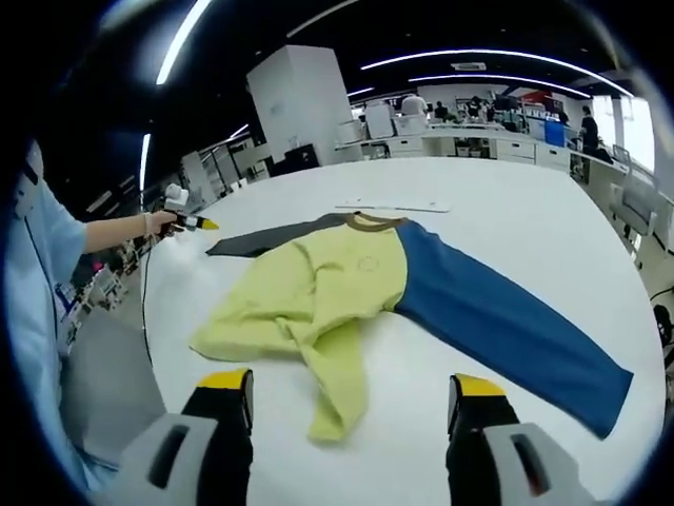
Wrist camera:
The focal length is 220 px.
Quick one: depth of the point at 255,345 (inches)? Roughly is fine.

10 in

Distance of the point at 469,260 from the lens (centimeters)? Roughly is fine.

29 cm

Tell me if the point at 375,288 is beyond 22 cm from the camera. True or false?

True

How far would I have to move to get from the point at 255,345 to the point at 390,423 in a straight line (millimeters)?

180 mm

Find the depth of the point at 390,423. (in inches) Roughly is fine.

6 in

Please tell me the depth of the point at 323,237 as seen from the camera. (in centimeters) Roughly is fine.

43 cm

